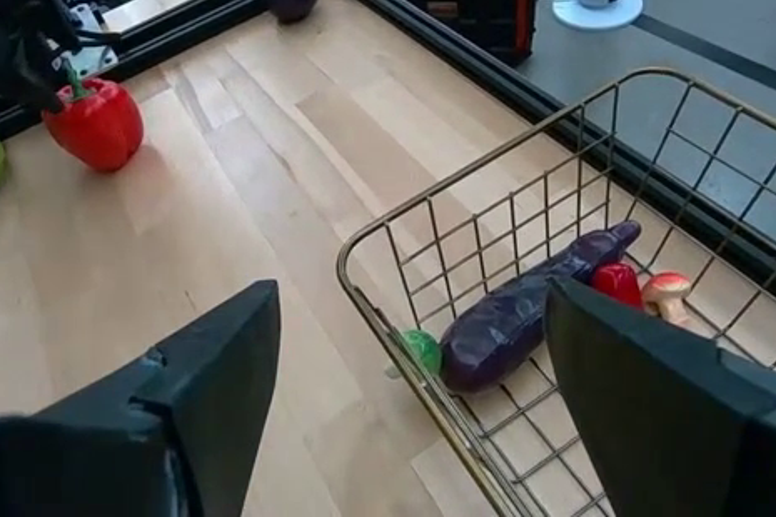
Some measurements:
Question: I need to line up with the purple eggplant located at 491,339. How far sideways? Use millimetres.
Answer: Looks like 66mm to the right.

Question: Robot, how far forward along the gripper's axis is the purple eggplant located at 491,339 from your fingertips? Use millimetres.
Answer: About 171mm, forward only.

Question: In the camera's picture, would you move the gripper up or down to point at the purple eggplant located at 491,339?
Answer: It's down.

